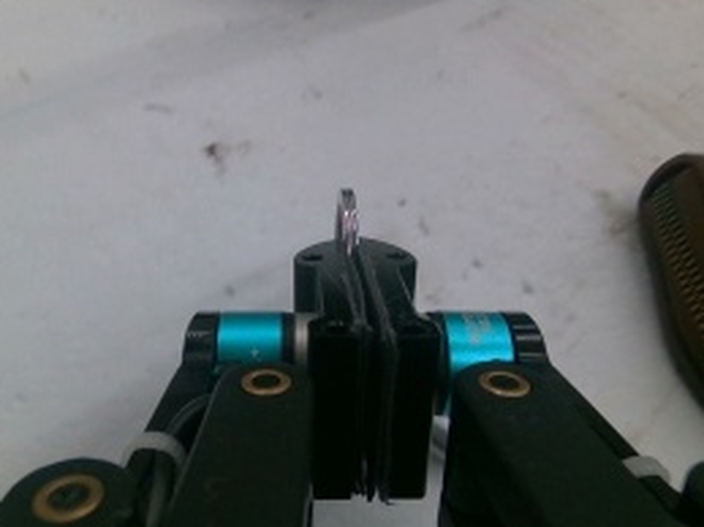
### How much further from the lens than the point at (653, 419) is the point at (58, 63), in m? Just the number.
0.02

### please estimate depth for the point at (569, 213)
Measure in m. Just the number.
0.18

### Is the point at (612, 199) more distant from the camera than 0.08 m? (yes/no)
yes

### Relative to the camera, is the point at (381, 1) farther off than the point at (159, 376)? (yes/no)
yes

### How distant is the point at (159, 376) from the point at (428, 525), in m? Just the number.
0.06

